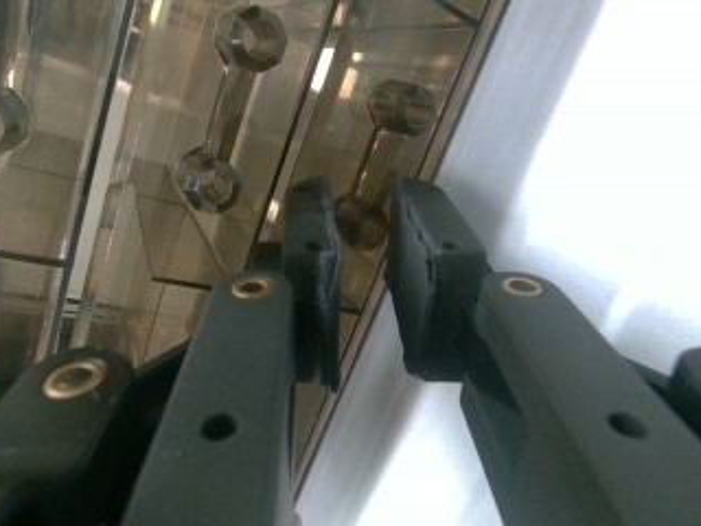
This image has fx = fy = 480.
Query: What's the distance to the dark faceted drawer knob at (362,215) from the camera position in millimetres?
Result: Its depth is about 95 millimetres.
Query: Work out how far the spot at pixel (421,229) is from the spot at pixel (432,69). In millimetres, please.
Result: I get 39 millimetres.
Query: depth from camera for the spot at pixel (555,154)
In millimetres, please.
Result: That's 87 millimetres.
Query: Am I right that the spot at pixel (421,229) is closer to the camera than the spot at pixel (331,448), or not?
Result: Yep
